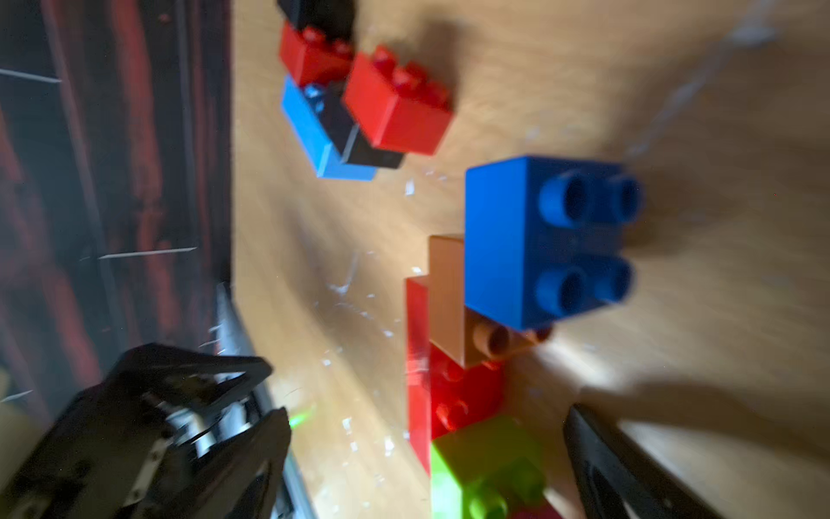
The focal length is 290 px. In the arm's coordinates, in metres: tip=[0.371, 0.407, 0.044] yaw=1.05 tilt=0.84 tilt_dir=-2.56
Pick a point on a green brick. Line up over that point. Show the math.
Green brick: pixel (488, 478)
Where the gripper would land: (436, 411)
Gap right in the picture ≈ 0.020 m
Gap up in the picture ≈ -0.011 m
Picture right, in the arm's axes = (cos(yaw), sin(yaw)) = (cos(1.05), sin(1.05)) = (0.498, 0.867)
Picture up, in the arm's axes = (-sin(yaw), cos(yaw)) = (-0.867, 0.498)
Move = gap right · picture right + gap up · picture up = 0.020 · (0.498, 0.867) + (-0.011) · (-0.867, 0.498) = (0.019, 0.012) m
New position = tip + move = (0.371, 0.407) + (0.019, 0.012) = (0.390, 0.419) m
Length of the move = √(0.019² + 0.012²) = 0.022 m
Lined up already (within 0.02 m)? 0.022 ≥ 0.02, so no
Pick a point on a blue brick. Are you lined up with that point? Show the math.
Blue brick: pixel (298, 105)
Where the gripper would land: (436, 411)
Gap right in the picture ≈ -0.093 m
Gap up in the picture ≈ 0.115 m
Picture right, in the arm's axes = (cos(yaw), sin(yaw)) = (cos(1.05), sin(1.05)) = (0.498, 0.867)
Picture up, in the arm's axes = (-sin(yaw), cos(yaw)) = (-0.867, 0.498)
Move = gap right · picture right + gap up · picture up = -0.093 · (0.498, 0.867) + 0.115 · (-0.867, 0.498) = (-0.146, -0.023) m
New position = tip + move = (0.371, 0.407) + (-0.146, -0.023) = (0.225, 0.384) m
Length of the move = √((-0.146)² + (-0.023)²) = 0.148 m
Lined up (within 0.02 m)? 0.148 ≥ 0.02, so no
